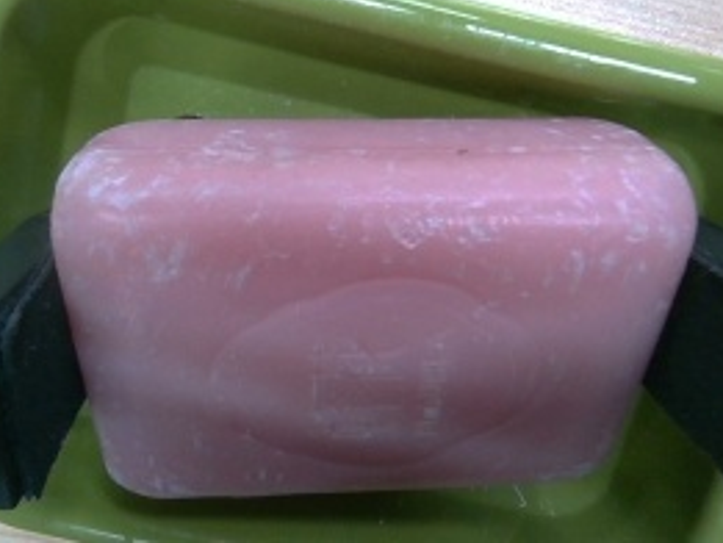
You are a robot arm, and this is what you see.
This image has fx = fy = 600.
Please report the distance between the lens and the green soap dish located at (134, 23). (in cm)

9.8 cm

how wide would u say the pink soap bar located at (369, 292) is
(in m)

0.049 m

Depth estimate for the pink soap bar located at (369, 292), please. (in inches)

2.7 in

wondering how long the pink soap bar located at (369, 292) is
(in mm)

72 mm

